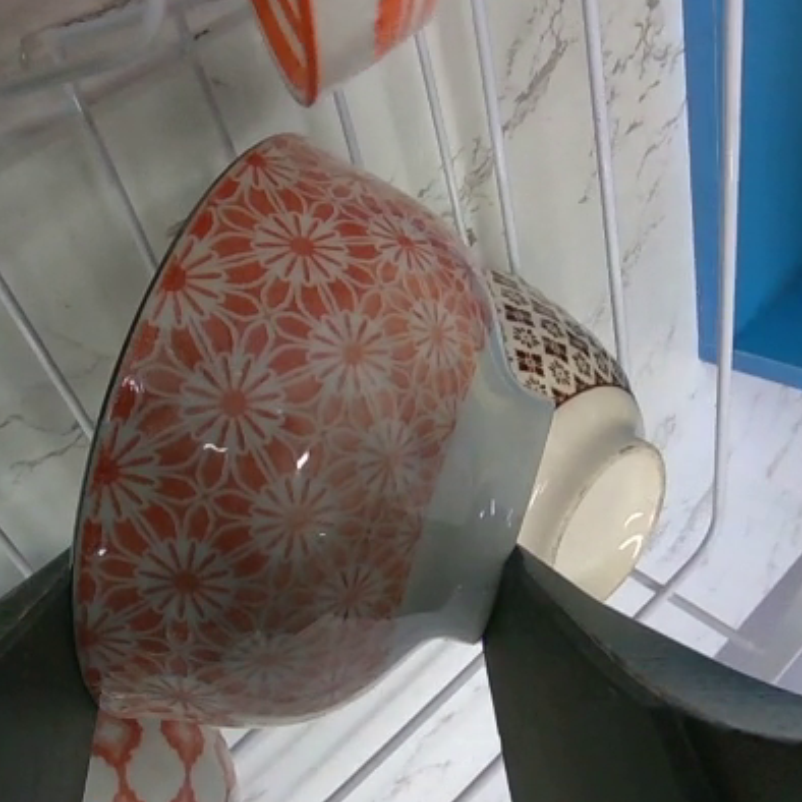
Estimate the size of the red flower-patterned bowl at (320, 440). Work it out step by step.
True size ≈ 8.9 cm
Opposite edges: (226, 724), (402, 195)
Size in the image = √((402 - 226)² + (724 - 195)²) = 558 px
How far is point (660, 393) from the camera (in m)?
0.370
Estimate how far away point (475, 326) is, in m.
0.123
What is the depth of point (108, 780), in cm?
16.5
